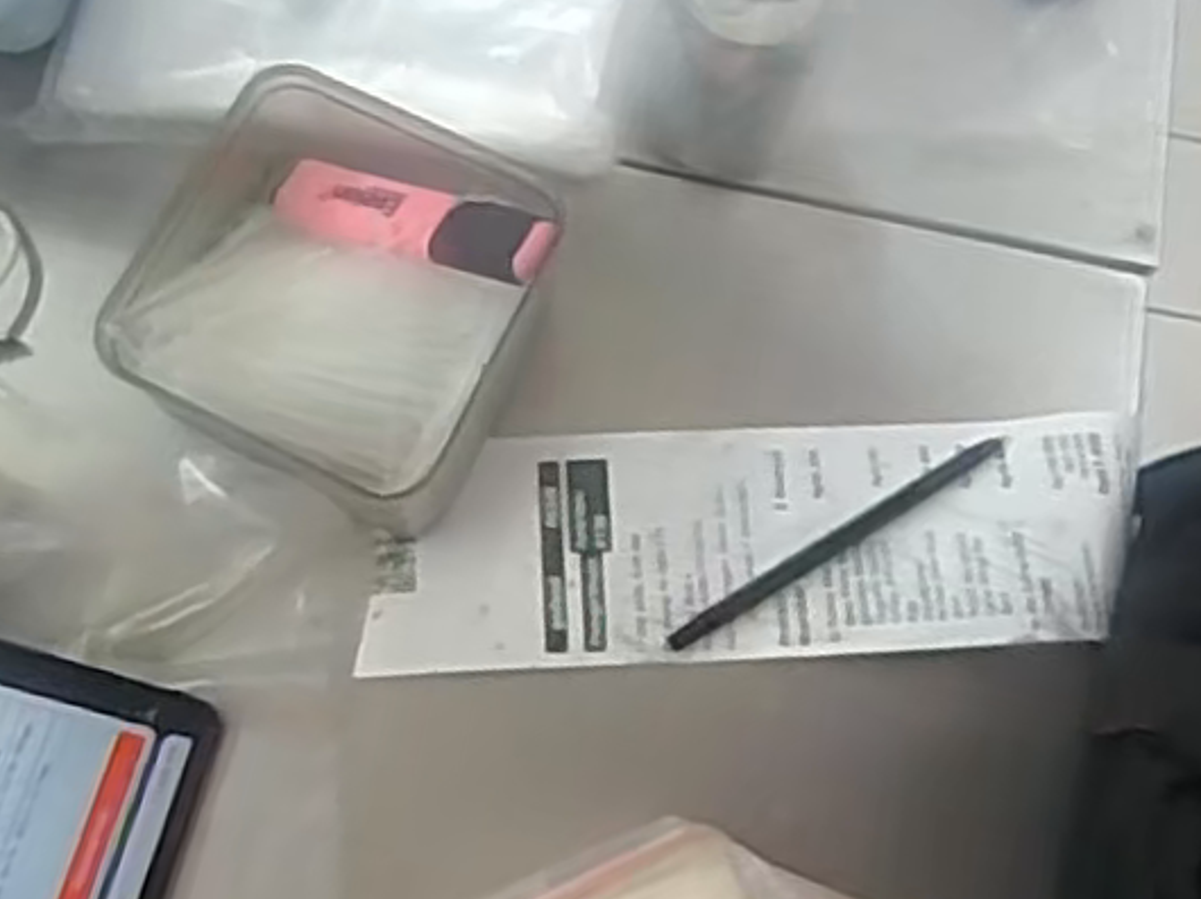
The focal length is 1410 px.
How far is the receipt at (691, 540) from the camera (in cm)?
48.0
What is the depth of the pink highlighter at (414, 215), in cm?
46.2
